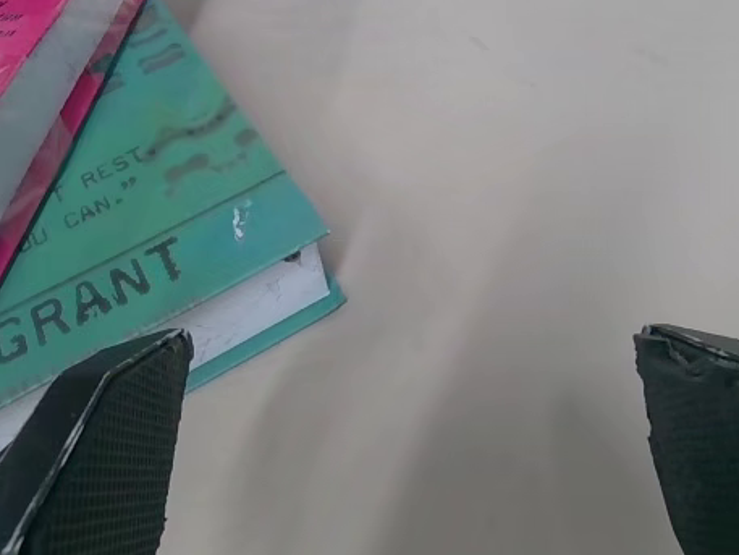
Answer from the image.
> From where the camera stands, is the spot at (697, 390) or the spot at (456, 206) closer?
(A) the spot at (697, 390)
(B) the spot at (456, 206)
A
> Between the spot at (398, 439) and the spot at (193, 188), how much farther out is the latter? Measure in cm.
2.4 centimeters
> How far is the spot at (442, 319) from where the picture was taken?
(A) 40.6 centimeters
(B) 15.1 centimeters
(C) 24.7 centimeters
B
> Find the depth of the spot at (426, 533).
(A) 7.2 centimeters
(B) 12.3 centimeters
B
